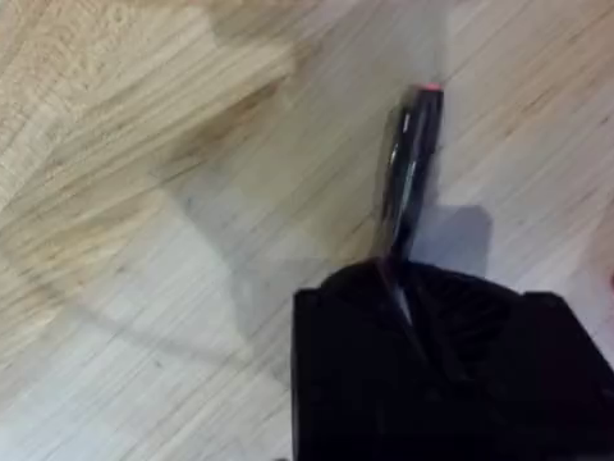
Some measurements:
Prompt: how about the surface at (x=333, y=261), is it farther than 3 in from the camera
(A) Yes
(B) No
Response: A

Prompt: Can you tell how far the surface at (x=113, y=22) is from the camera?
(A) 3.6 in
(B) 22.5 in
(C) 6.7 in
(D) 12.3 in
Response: C

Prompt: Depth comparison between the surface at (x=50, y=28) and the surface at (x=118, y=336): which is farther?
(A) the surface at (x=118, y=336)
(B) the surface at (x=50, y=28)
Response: A

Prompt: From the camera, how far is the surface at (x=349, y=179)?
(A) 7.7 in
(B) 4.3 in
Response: A

